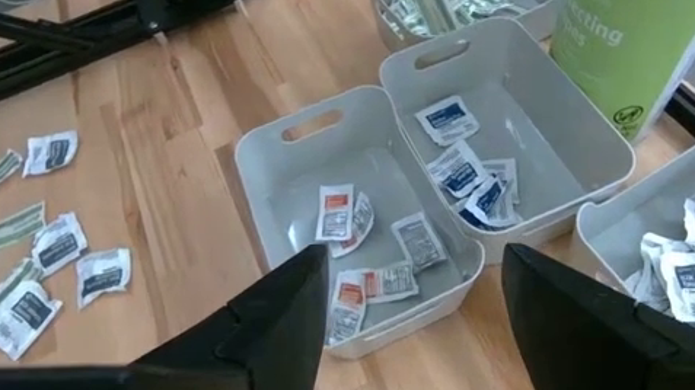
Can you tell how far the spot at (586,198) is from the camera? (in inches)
By my estimate, the spot at (586,198) is 12.4 inches from the camera.
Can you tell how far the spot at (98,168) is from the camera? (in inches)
By my estimate, the spot at (98,168) is 20.3 inches from the camera.
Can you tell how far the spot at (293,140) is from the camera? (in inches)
By my estimate, the spot at (293,140) is 17.8 inches from the camera.
